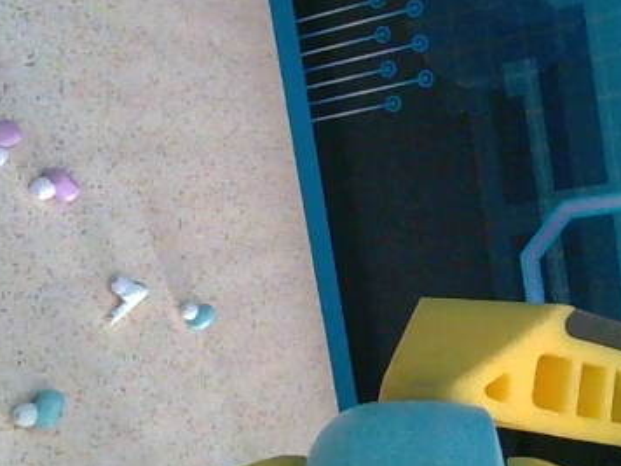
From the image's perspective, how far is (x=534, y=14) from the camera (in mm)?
648

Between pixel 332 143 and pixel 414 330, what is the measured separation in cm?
63.0

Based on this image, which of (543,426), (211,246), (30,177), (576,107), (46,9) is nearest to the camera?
(543,426)

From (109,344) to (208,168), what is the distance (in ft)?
0.584

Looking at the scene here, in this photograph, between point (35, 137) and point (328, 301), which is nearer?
point (35, 137)

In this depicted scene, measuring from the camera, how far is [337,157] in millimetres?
753

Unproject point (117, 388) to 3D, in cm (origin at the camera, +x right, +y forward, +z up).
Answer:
(-12.0, 44.1, -9.8)

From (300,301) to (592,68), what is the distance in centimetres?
36.0

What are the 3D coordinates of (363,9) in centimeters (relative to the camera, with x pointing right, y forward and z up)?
(5.8, 72.6, 23.7)

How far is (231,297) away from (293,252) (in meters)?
0.122

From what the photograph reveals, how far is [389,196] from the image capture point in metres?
0.730

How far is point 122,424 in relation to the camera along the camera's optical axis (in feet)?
1.445

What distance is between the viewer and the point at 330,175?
75.8 centimetres

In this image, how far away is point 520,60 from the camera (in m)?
0.658

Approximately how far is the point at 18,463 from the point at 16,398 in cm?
3.4

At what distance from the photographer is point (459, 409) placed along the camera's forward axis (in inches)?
3.55

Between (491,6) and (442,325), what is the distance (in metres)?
0.606

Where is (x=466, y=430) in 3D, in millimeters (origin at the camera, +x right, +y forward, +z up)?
(20, 84, -25)

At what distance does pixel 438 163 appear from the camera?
704 millimetres

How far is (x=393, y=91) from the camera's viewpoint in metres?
0.719

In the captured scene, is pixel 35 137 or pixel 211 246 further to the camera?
pixel 211 246

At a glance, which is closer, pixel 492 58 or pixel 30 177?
pixel 30 177

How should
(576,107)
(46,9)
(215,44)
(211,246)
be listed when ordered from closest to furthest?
(46,9)
(211,246)
(215,44)
(576,107)
